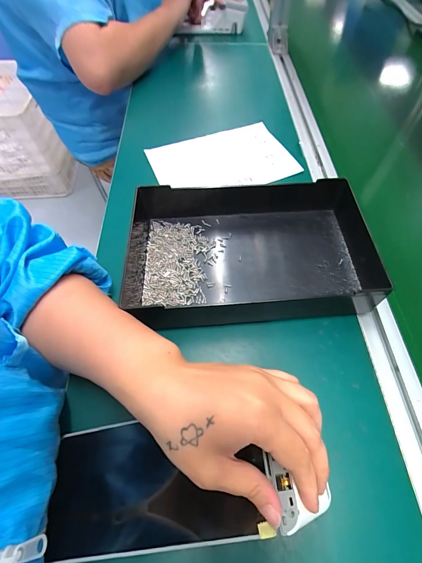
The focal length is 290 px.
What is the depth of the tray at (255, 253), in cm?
32.3
